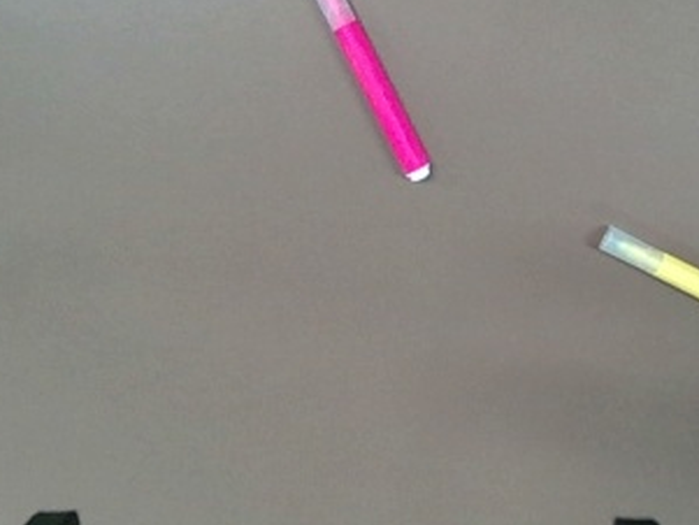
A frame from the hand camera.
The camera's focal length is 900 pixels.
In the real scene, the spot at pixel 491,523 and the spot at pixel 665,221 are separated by 221 mm, point to point.
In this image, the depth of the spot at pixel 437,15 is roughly 502 mm.
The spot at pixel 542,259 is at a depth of 531 mm.
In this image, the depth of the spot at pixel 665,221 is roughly 517 mm.
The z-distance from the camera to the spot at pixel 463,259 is 536 mm.
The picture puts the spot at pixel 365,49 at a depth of 504 mm.
